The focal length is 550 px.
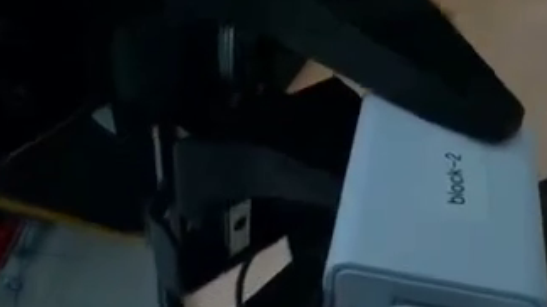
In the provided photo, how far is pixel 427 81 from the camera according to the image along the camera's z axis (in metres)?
0.102

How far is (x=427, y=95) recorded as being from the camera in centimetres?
10.3

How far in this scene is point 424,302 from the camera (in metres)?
0.080

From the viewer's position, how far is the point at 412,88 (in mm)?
104

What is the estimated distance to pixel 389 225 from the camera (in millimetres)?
84

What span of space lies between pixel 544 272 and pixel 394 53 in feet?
0.162

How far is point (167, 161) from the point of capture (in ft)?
0.555

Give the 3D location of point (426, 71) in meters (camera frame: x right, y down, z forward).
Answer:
(0.029, -0.016, 0.103)

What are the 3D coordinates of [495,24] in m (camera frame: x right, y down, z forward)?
(0.136, -0.080, 0.322)

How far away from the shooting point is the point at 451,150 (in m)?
0.097

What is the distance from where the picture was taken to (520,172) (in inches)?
3.70

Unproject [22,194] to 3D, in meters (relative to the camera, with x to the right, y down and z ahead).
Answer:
(-0.561, 0.097, 1.346)

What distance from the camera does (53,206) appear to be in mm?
1385

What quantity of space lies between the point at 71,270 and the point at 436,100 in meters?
4.233

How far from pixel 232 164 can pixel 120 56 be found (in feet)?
0.141

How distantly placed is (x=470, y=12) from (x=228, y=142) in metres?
0.251
